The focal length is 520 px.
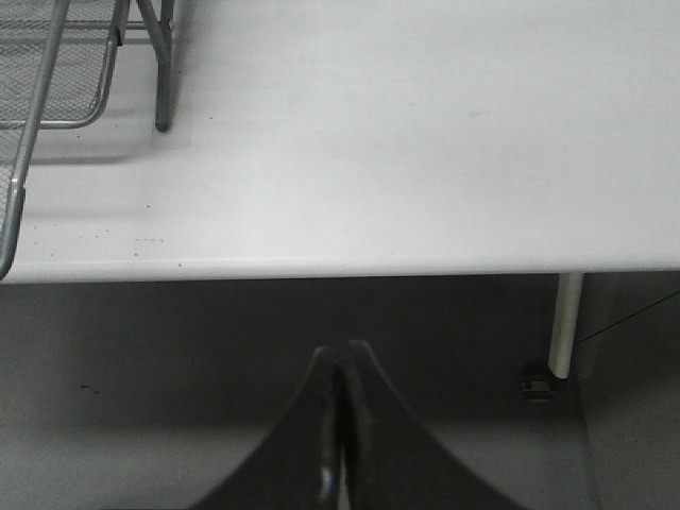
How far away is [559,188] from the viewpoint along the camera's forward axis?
0.385 metres

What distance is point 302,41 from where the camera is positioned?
441 millimetres

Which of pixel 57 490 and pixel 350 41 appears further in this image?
pixel 57 490

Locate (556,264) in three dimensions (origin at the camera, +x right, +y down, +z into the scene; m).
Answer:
(0.153, 0.015, 0.366)

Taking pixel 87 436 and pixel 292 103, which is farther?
pixel 87 436

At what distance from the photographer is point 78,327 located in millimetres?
1067

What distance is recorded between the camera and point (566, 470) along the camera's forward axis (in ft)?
3.089

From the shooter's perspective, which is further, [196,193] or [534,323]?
[534,323]

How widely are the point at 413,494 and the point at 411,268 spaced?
12.13 inches

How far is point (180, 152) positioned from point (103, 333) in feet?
2.588

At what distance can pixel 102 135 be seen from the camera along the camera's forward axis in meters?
0.406

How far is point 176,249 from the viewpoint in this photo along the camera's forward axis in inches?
14.52

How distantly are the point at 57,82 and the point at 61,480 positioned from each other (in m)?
0.844

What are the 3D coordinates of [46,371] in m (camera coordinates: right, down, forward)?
(-0.575, 0.254, 1.045)

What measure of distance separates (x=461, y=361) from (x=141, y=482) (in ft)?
2.092

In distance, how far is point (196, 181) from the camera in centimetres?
39.0

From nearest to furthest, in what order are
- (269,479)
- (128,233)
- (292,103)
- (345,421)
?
(269,479) < (345,421) < (128,233) < (292,103)

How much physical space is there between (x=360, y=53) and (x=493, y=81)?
0.362 ft

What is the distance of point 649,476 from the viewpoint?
0.711m

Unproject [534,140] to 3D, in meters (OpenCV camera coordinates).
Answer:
(0.151, -0.078, 0.401)

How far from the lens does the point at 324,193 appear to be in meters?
0.385

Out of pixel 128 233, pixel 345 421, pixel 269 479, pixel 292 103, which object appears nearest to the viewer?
pixel 269 479

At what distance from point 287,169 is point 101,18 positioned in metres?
0.210
